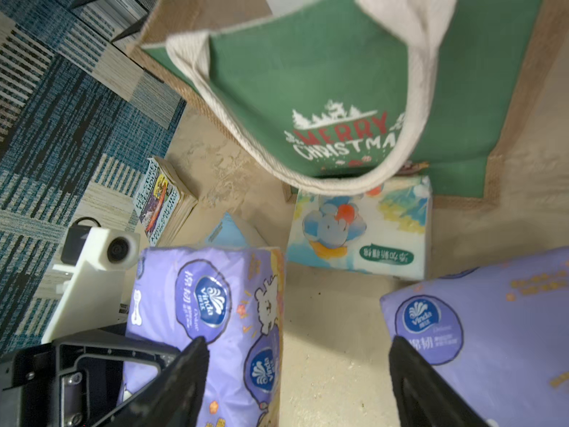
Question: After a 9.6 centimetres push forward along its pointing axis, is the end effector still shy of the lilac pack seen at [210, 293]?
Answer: No

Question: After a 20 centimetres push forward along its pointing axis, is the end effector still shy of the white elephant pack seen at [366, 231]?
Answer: No

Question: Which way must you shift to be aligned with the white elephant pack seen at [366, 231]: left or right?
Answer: right

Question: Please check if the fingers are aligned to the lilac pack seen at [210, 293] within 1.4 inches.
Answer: No

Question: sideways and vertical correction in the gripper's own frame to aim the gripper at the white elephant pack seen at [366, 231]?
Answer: Right 6.3 centimetres; down 2.8 centimetres

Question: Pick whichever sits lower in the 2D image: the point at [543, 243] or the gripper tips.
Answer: The gripper tips

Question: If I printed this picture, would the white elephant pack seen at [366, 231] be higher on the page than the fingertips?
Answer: Yes

